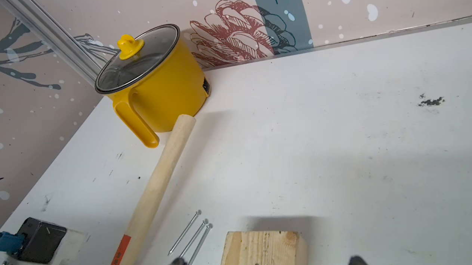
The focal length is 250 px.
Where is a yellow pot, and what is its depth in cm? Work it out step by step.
Pixel: (153, 81)
Opposite edges: (115, 112), (188, 49)
Size in pixels = √((188 - 115)² + (112 - 49)²) = 96 px
Real size ≈ 15.5 cm
Distance = focal length × real size / size in pixels = 250 × 15.5 / 96 = 40.4 cm
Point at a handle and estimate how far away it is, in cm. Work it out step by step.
Pixel: (125, 111)
Opposite edges: (121, 98), (150, 148)
Size in pixels = √((150 - 121)² + (148 - 98)²) = 58 px
Real size ≈ 9.0 cm
Distance = focal length × real size / size in pixels = 250 × 9.0 / 58 = 38.8 cm
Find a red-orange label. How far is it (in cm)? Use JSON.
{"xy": [125, 238], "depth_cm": 31.6}
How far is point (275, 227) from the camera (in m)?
0.296
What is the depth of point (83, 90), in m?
0.727
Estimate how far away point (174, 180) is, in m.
0.405
